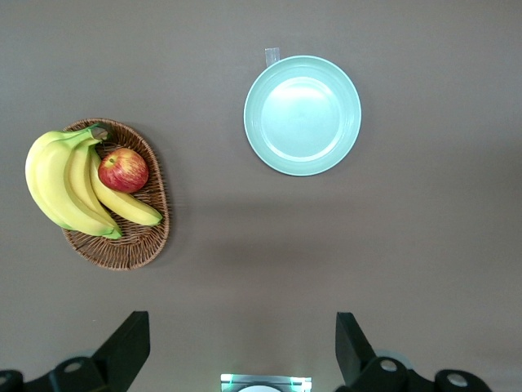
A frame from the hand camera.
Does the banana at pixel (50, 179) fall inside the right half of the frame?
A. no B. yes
A.
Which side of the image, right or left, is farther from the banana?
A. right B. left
A.
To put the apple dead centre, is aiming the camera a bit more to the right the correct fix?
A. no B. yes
A.
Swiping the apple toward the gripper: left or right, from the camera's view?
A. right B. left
A.
